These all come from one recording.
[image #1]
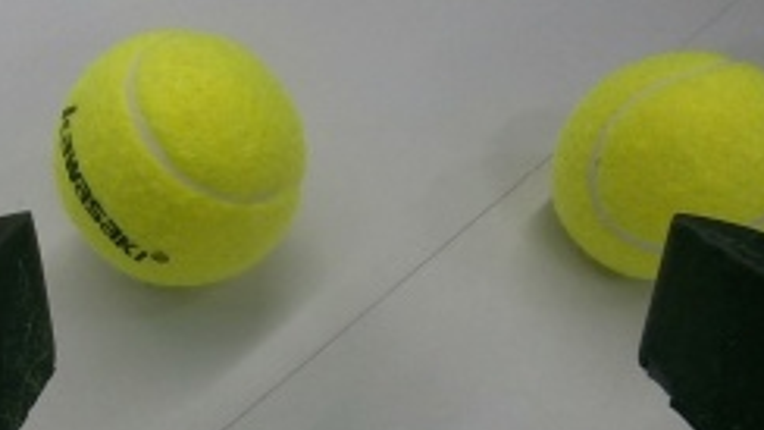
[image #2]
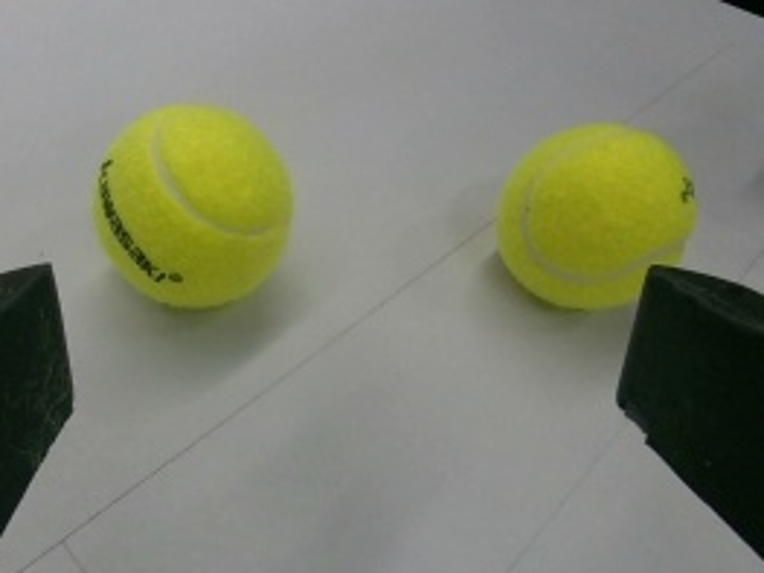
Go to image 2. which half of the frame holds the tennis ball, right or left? Left
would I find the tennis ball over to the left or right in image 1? Left
